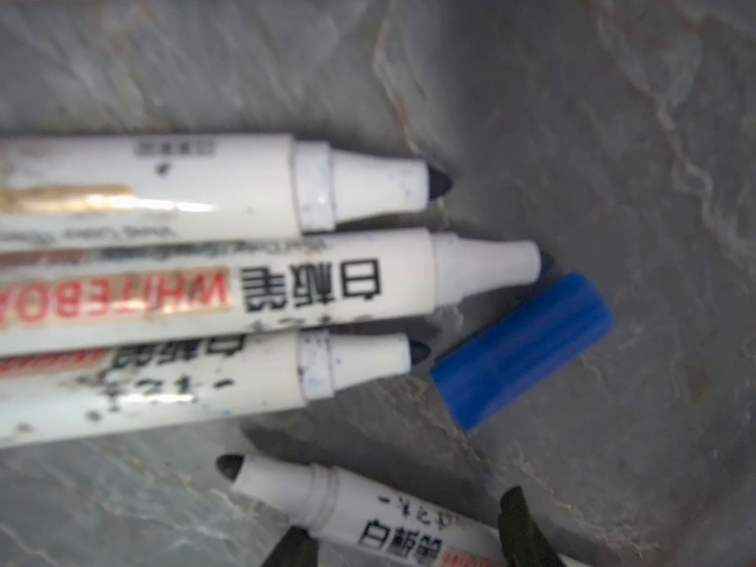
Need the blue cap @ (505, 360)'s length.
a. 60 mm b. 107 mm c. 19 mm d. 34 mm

d

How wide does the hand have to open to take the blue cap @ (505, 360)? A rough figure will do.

13 mm.

